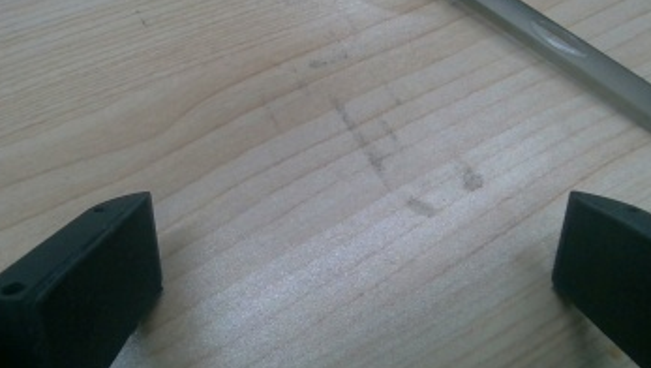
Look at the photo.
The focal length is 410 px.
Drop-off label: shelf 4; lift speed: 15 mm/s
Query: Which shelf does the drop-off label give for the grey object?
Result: The label says the grey object should go to shelf 4.
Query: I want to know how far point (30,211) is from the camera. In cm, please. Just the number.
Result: 10.5
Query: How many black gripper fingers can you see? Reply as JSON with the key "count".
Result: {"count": 2}
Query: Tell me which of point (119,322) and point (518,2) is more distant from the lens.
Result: point (518,2)
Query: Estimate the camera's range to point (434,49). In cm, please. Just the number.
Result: 13.1
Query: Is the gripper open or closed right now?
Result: The gripper is open, with nothing held in it.
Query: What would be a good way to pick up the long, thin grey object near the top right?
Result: Grip it across its narrow width.
